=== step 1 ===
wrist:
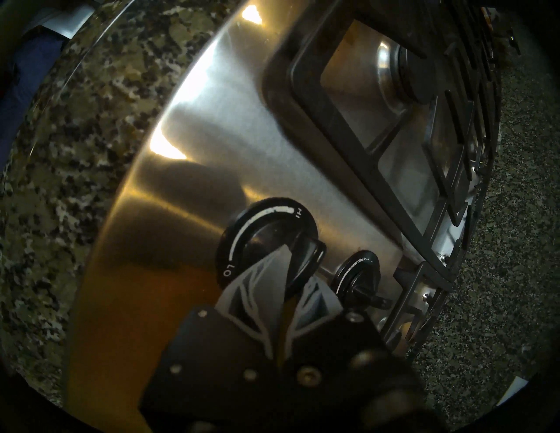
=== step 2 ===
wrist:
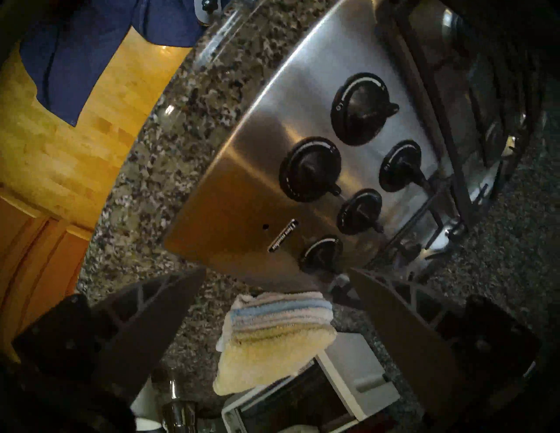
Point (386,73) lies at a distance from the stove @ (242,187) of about 18 cm.
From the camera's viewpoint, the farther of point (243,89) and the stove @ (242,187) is the stove @ (242,187).
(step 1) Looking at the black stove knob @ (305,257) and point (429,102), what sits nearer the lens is the black stove knob @ (305,257).
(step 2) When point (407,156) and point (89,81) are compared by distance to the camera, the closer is point (407,156).
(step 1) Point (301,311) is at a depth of 8 cm.
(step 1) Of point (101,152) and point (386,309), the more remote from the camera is point (386,309).
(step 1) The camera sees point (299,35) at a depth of 10 cm.
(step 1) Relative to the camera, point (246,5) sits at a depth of 9 cm.
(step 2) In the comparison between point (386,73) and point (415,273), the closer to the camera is point (386,73).
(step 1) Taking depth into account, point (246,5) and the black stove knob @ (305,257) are 13 cm apart.
